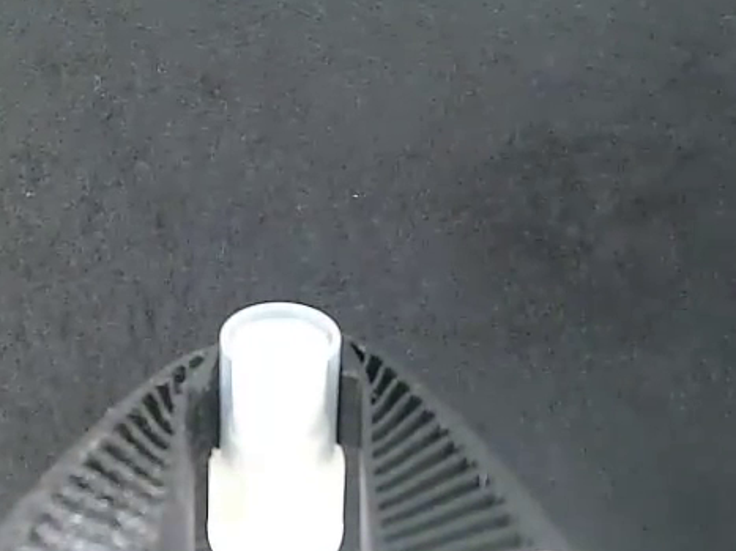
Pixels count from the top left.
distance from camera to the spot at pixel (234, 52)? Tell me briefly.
Roughly 11 in from the viewpoint.
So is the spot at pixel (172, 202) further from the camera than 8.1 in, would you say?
yes
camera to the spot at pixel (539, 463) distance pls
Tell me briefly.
Maybe 9 in.
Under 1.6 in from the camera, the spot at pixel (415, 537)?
no
